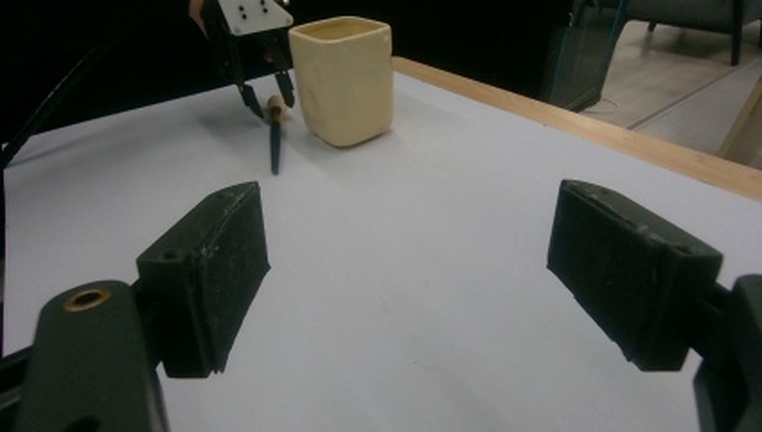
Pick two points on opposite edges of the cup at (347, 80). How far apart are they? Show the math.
Physical size ≈ 10.0 cm
Edge pixels: (296, 88), (392, 74)
Size in the image = √((392 − 296)² + (88 − 74)²) = 97 px
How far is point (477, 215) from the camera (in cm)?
31.9
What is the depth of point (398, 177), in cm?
37.0
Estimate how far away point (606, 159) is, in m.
0.38
